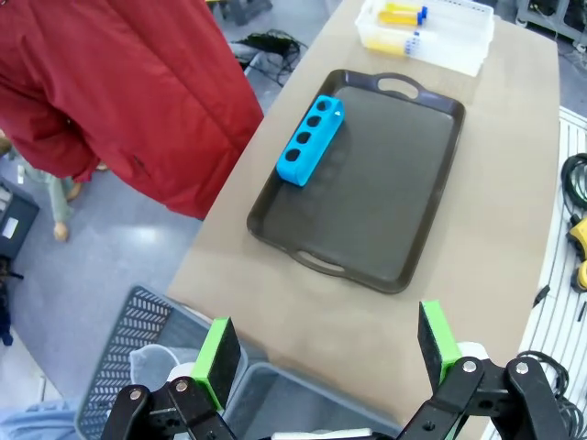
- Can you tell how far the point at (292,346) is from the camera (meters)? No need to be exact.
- ~0.51 meters
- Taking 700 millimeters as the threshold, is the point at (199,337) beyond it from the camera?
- No
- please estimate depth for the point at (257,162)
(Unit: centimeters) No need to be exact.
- ~63 centimeters
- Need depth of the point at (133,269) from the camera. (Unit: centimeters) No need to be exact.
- ~171 centimeters
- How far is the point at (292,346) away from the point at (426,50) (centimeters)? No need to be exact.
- ~64 centimeters
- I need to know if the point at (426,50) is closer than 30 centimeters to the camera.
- No
